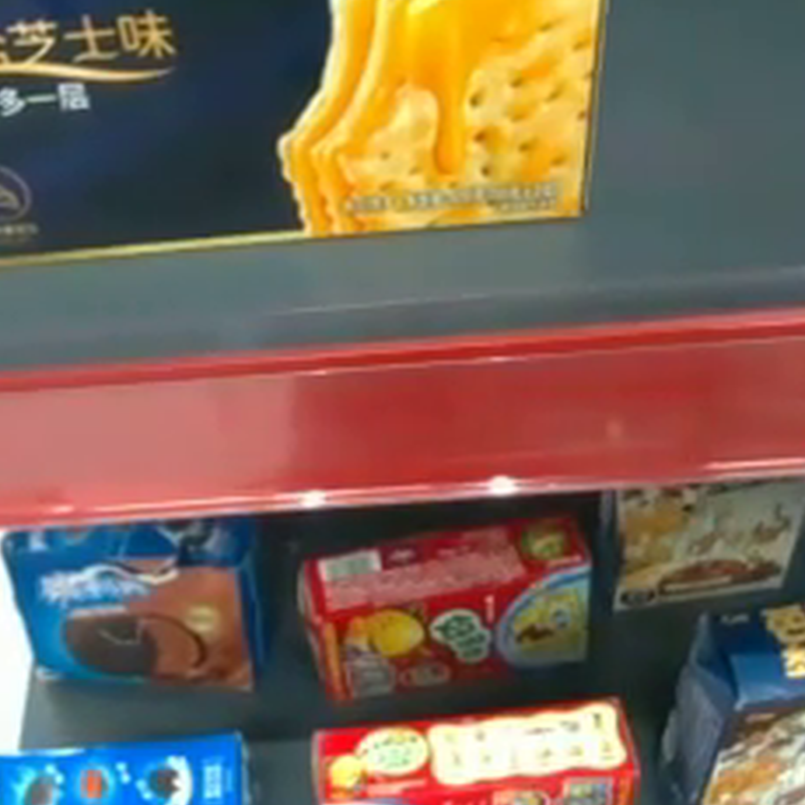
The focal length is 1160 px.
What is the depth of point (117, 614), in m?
0.569
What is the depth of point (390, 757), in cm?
52.3
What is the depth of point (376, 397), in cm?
25.9
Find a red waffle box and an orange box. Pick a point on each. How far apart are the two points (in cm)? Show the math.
Red waffle box: at (439, 610), depth ≈ 57.2 cm
Orange box: at (502, 785), depth ≈ 51.1 cm
Offset across the image ≈ 7.4 cm
Depth offset = 57.2 − 51.1 = 6.1 cm
Total distance = √(offset across the image² + depth offset²) = √(7.4² + 6.1²) = 9.6 cm
